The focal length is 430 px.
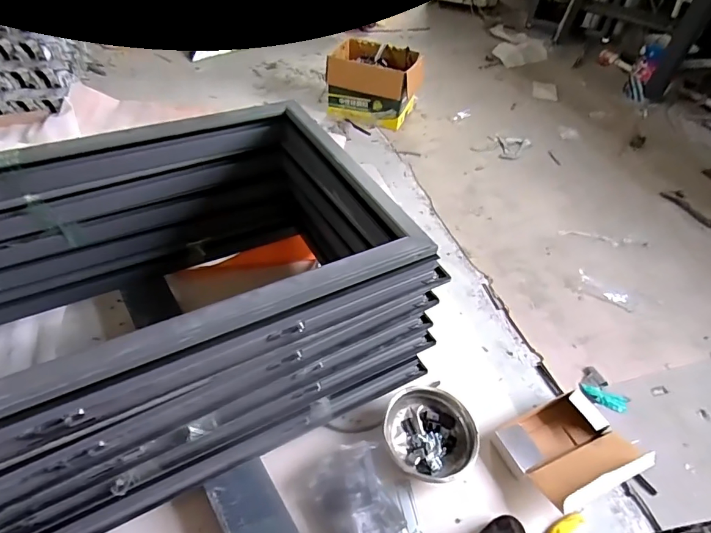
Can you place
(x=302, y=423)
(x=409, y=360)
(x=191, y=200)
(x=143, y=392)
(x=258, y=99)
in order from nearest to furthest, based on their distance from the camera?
1. (x=143, y=392)
2. (x=302, y=423)
3. (x=409, y=360)
4. (x=191, y=200)
5. (x=258, y=99)

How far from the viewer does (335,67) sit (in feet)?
5.62

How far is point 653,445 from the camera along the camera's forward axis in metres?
0.93

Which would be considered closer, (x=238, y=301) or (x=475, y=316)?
(x=238, y=301)

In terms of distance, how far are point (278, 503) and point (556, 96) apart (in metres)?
2.29

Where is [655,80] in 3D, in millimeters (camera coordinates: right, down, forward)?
(1454, -900, 2108)

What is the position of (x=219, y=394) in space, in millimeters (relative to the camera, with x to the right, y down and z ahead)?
(-191, 180, 611)

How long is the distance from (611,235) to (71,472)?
1545mm

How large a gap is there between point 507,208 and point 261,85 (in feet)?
4.14

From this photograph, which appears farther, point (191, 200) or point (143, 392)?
point (191, 200)

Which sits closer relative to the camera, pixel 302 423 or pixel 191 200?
pixel 302 423

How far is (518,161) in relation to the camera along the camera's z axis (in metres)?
1.74

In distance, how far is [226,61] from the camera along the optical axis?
7.126 feet

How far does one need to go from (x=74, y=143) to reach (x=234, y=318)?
51.7cm

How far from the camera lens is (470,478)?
2.756 feet

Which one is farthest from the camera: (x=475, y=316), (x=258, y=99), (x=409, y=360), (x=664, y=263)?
(x=258, y=99)

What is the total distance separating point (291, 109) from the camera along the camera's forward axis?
3.037 feet

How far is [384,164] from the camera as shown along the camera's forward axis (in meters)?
1.63

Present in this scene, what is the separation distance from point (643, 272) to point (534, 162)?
2.115ft

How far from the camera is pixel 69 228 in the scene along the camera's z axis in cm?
86.5

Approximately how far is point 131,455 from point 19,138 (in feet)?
4.39

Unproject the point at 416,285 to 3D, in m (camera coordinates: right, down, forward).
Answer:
(0.098, 0.031, 0.690)

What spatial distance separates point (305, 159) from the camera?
0.92 m
